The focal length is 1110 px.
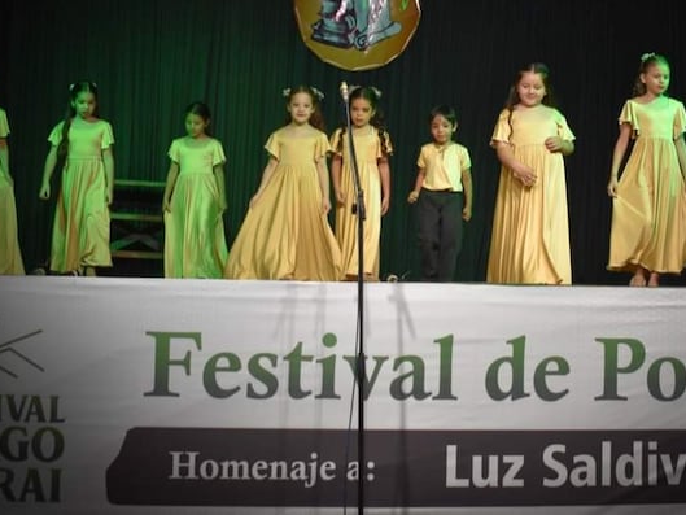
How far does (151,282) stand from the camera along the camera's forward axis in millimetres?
4219

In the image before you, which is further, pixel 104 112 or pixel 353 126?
pixel 104 112

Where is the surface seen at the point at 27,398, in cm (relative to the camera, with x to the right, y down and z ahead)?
(-116, 52, 417)

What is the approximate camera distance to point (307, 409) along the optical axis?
13.8ft

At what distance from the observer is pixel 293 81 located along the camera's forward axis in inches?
341

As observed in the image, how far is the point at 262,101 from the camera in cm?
869

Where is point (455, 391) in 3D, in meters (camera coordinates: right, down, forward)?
(0.43, 0.51, 4.23)

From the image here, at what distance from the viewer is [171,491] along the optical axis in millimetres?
4148

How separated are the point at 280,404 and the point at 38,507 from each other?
3.14ft

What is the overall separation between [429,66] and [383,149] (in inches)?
86.6

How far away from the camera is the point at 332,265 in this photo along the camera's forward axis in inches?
264

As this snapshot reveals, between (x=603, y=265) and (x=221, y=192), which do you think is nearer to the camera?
(x=221, y=192)

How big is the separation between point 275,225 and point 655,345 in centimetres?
291

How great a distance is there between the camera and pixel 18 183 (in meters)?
8.65

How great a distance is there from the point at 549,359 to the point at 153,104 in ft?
17.0

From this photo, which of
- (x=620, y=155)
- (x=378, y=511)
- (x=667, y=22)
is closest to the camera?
(x=378, y=511)

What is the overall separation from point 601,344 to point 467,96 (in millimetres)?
4667

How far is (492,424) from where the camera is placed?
4.22 metres

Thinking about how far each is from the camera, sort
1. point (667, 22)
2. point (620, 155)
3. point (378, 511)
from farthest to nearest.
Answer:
point (667, 22) → point (620, 155) → point (378, 511)

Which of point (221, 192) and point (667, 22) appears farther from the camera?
point (667, 22)

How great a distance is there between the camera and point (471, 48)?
8616mm

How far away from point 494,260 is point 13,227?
297cm

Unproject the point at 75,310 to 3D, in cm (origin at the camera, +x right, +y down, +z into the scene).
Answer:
(-99, 20, 419)
